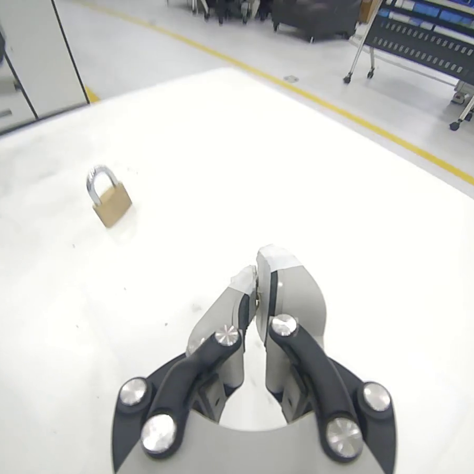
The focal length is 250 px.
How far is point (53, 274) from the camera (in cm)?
24.6
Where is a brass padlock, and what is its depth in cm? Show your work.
Position in the image: (112, 202)
Endpoints: (93, 202), (122, 184)
Size in the image = sqrt((122 - 93)^2 + (202 - 184)^2) = 34 px
Actual size: about 3.8 cm
Depth = focal length * actual size / size in the image = 250 * 3.8 / 34 = 27.9 cm
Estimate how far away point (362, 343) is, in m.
0.20
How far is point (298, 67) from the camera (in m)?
2.54
